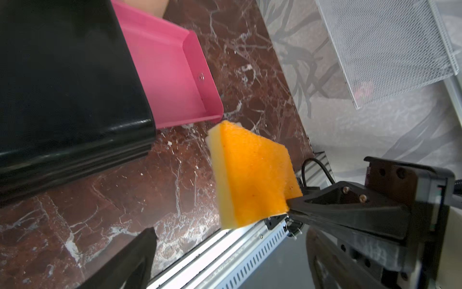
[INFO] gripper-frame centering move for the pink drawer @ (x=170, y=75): left by 0.107 m and up by 0.060 m
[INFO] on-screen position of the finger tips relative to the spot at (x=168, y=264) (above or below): above
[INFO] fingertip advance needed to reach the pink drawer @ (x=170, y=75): 0.249 m
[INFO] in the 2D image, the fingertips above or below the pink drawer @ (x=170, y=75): below
